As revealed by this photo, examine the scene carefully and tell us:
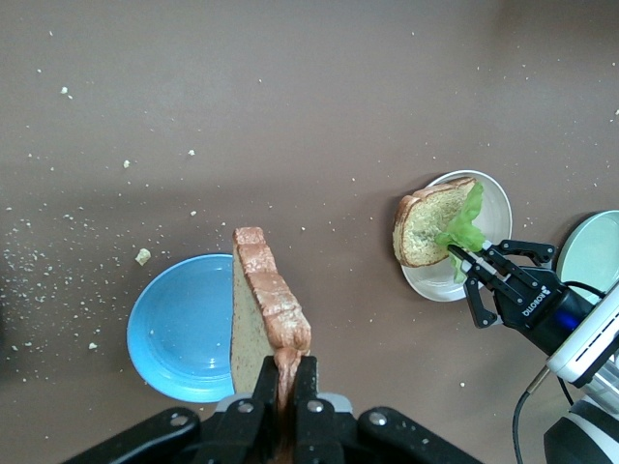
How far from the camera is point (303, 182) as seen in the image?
0.469m

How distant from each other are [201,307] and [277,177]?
185 millimetres

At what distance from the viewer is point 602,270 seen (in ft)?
2.258

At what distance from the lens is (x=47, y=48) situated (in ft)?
1.156

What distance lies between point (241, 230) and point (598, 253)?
0.725m

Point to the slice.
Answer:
[262, 313]

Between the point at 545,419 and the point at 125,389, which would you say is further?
the point at 545,419

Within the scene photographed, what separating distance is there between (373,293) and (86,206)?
37.9 cm

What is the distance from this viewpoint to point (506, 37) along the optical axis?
0.514m

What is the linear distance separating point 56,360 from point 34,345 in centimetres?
2.8

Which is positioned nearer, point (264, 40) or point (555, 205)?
point (264, 40)

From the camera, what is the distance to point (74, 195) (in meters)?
0.389

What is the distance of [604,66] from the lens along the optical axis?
58.4 cm

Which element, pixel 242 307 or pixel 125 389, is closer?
pixel 242 307

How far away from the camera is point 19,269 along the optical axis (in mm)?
389

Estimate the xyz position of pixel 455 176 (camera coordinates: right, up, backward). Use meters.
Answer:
(0.196, 0.083, -0.517)

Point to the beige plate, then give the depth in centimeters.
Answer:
(498,207), 55.9 centimeters

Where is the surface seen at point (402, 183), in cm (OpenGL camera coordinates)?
(12.3, 7.3, -51.6)

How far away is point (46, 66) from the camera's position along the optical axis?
1.165 feet
